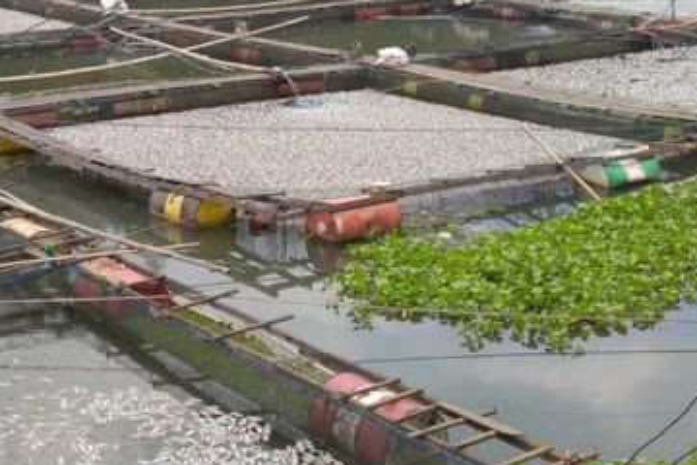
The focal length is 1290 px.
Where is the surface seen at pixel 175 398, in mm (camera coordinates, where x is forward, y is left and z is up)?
(5879, 783, -749)

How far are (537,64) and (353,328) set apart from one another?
6654 millimetres

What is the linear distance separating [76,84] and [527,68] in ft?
14.3

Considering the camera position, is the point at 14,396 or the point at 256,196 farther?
the point at 256,196

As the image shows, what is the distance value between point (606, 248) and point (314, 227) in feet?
5.56

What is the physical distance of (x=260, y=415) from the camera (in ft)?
18.4

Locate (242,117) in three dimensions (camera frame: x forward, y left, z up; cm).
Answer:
(1083, 88, 96)

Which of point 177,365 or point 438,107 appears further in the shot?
point 438,107

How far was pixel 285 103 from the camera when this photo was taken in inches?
443

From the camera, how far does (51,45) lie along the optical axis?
13.6 m

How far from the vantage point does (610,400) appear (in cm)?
581

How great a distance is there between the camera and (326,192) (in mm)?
8497

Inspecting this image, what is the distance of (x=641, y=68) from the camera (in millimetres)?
12453

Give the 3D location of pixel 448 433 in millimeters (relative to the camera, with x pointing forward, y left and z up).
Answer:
(5176, -401, -805)

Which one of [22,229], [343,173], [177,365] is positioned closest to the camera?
[177,365]

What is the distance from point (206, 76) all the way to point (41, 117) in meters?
2.67

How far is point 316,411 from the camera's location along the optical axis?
5306 mm

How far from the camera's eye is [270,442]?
5.40 m

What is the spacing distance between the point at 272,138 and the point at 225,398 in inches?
178

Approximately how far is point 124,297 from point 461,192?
2.58 meters

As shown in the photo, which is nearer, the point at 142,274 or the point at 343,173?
the point at 142,274

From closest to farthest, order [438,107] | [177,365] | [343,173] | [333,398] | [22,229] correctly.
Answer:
[333,398] < [177,365] < [22,229] < [343,173] < [438,107]

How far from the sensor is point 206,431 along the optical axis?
553 centimetres
